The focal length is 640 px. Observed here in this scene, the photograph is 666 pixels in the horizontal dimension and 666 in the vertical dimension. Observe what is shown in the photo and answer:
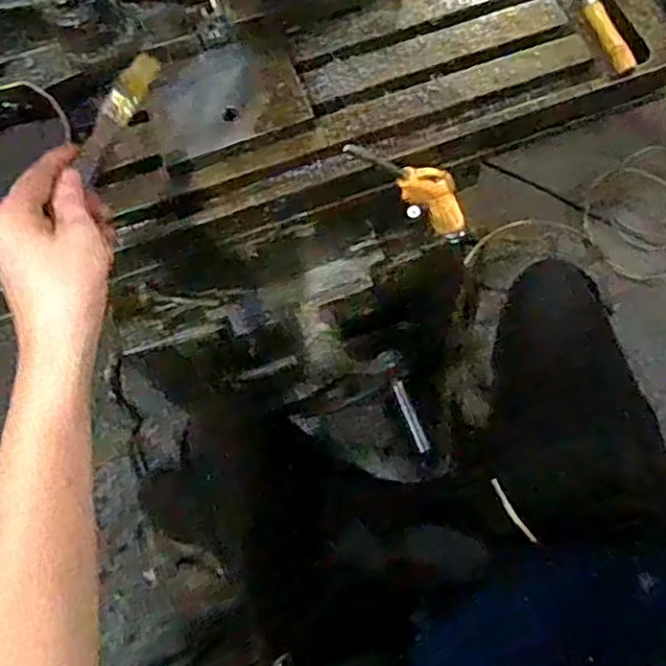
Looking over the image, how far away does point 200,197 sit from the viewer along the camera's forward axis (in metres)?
0.532

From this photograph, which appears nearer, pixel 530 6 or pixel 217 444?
pixel 530 6

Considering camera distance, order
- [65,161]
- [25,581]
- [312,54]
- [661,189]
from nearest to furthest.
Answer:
[25,581] < [65,161] < [312,54] < [661,189]

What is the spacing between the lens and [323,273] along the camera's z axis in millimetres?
683

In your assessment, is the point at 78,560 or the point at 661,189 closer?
the point at 78,560

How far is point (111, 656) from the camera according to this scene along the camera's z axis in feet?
4.214

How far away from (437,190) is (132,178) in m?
0.252

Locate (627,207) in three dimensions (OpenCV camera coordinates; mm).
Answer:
(674, -294, 1410)

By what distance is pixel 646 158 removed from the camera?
1.385m

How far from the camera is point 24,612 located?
1.123 feet

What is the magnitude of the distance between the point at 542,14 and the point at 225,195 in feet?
1.111

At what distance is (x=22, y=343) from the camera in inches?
14.61

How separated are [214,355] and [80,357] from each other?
0.347 metres

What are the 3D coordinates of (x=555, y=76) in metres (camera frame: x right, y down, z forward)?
(0.199, -0.232, 0.533)

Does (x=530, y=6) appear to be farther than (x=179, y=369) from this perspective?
No

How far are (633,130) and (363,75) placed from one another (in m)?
1.088

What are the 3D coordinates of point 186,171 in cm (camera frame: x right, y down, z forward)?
(-12.1, -13.8, 52.3)

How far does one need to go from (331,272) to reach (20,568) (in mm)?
409

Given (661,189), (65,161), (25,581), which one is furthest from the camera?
(661,189)

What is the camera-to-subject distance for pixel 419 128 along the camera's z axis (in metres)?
0.537

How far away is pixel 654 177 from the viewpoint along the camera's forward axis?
54.70 inches

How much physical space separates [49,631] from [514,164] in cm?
134.8

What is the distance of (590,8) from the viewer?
0.529 metres
